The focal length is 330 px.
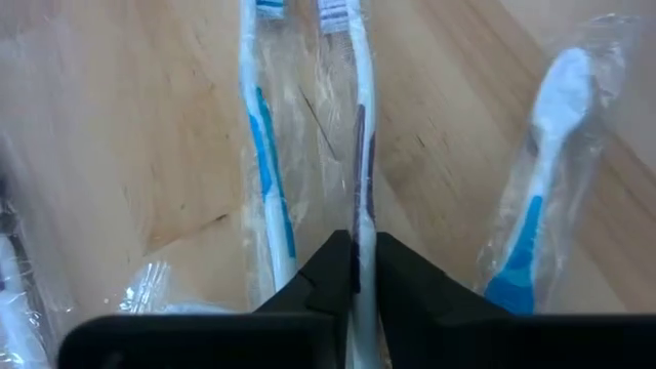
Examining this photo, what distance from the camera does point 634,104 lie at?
0.109 meters

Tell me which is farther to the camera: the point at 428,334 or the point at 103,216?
the point at 103,216

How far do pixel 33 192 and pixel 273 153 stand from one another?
0.093 meters

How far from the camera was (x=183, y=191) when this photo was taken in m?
0.119

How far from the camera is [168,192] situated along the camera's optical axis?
119 mm

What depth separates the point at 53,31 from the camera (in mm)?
142

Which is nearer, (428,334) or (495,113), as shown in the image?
(428,334)

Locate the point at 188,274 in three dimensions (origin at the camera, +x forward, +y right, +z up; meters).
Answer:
(0.111, -0.048, -0.029)

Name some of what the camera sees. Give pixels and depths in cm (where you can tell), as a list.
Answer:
- purple-handled toothbrush [361,154]
- wrapped toothbrushes [269,175]: 10.9 cm

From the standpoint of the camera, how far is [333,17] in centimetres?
12.6

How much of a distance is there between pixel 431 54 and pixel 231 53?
77 millimetres

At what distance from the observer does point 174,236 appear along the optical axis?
0.378 feet

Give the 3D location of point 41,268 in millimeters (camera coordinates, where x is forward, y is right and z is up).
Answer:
(115, -101, -28)

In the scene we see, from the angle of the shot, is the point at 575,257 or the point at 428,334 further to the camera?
the point at 575,257

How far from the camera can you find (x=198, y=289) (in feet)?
0.359

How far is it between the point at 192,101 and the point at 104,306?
0.258 feet

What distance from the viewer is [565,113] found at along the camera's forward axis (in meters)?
0.106

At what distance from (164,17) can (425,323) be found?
151mm
